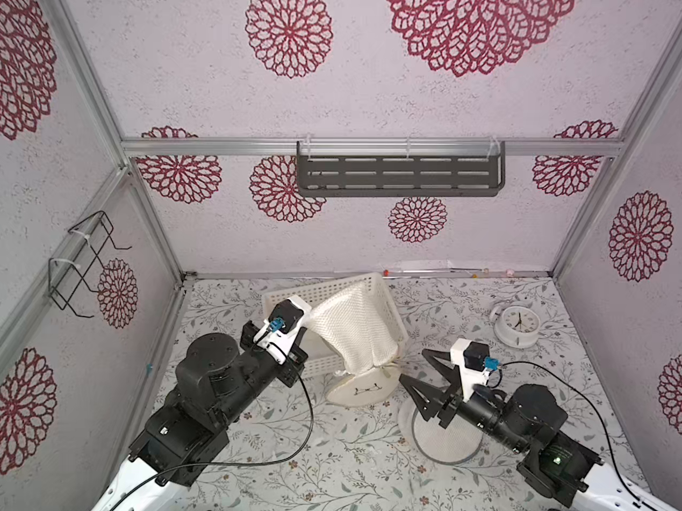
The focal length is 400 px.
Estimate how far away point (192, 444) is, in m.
0.447
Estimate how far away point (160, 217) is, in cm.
110.6
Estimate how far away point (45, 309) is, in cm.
70.0
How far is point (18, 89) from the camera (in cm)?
67.2
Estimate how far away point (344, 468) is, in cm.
87.0
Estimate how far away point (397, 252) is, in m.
1.242
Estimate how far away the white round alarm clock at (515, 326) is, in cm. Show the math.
Endpoints: (515, 304), (515, 347)
Actual span ≈ 12.0 cm
Span in pixels = 347 - 304 = 43 px
Distance = focal length * actual span / span in pixels = 400 * 12.0 / 43 = 111.6 cm
